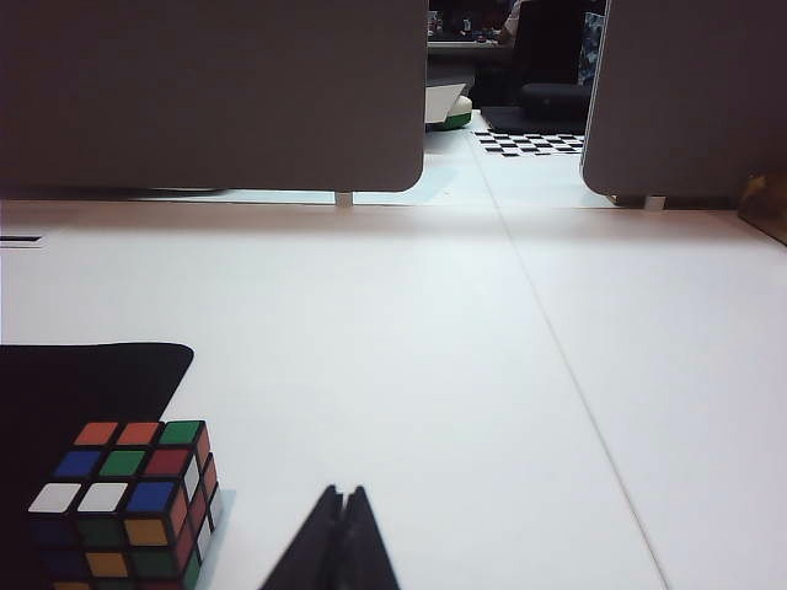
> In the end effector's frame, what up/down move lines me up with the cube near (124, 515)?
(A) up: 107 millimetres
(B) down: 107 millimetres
(B) down: 107 millimetres
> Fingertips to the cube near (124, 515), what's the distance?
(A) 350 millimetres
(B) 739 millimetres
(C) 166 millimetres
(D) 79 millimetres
(C) 166 millimetres
